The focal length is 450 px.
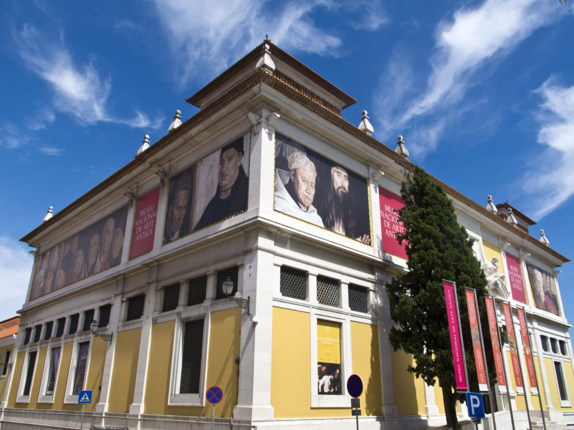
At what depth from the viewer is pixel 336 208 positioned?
793 inches

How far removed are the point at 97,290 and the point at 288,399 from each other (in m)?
15.2

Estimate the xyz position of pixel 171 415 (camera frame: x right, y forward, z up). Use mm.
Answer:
(-4479, 17578, -7792)

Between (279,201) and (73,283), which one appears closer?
(279,201)

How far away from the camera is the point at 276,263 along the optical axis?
16.8 m

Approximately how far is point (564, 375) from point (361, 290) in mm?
22381

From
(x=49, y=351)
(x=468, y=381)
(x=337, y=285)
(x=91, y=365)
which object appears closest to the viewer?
(x=468, y=381)

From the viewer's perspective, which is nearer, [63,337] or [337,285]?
[337,285]

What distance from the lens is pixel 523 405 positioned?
2772cm

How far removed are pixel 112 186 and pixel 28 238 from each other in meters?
13.8

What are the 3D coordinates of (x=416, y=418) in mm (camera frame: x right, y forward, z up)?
(5633, 19625, -8845)

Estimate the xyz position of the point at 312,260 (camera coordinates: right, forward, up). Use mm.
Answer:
(1023, 18125, -1832)

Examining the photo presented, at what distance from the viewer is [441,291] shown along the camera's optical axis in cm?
1761

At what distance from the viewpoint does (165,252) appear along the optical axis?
20.9 meters

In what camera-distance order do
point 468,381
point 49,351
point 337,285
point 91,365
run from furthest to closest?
point 49,351
point 91,365
point 337,285
point 468,381

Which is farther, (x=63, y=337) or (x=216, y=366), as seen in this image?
(x=63, y=337)

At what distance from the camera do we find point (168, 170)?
23.5m

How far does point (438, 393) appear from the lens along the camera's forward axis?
71.1 ft

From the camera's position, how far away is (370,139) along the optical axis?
73.5ft

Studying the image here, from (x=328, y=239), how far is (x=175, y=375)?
829 centimetres

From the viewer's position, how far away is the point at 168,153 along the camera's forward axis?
2317 cm

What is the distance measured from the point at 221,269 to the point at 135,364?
22.4 ft

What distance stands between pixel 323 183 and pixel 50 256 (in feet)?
78.9
